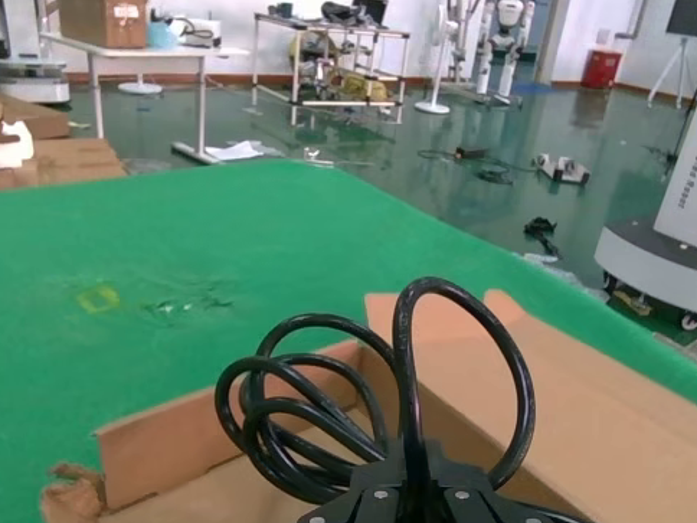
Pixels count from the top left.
The surface at (41, 25) sits 12.0 feet from the camera.
The surface at (550, 29) appears at a camera distance of 19.9 feet.
The camera sees the surface at (264, 103) at a depth of 16.4 feet.
The depth of the surface at (179, 509) is 1.0 feet.
